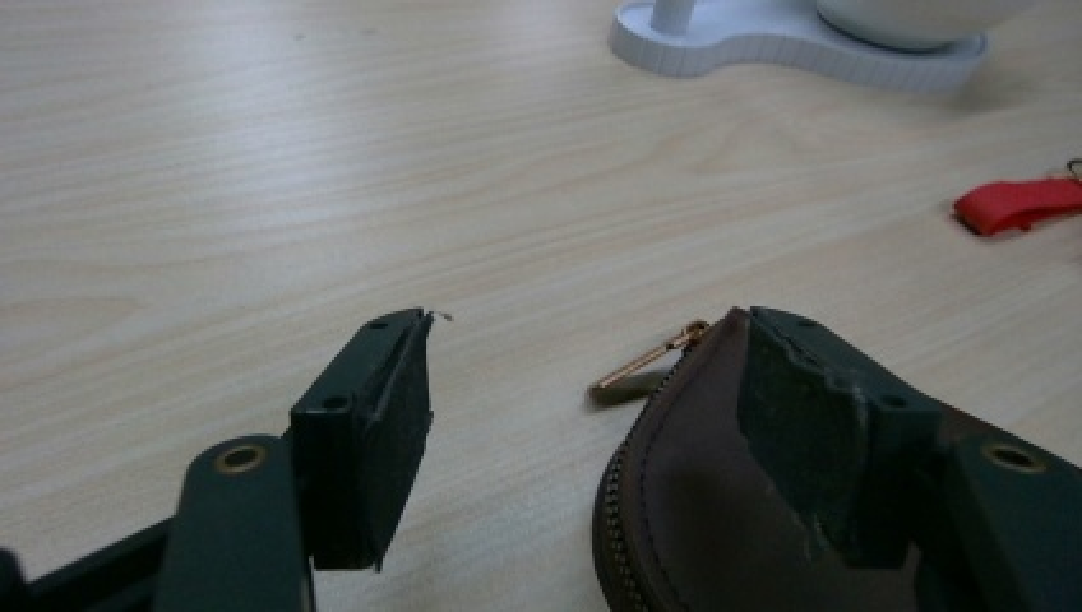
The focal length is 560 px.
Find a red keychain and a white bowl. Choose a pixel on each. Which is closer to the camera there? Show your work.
Red keychain: at (1004, 205), depth ≈ 21.9 cm
White bowl: at (899, 24), depth ≈ 28.4 cm
Compare the depths: 21.9 < 28.4
Closer: red keychain
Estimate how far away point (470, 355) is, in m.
0.154
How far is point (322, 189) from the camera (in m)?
0.189
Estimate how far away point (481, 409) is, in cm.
14.4
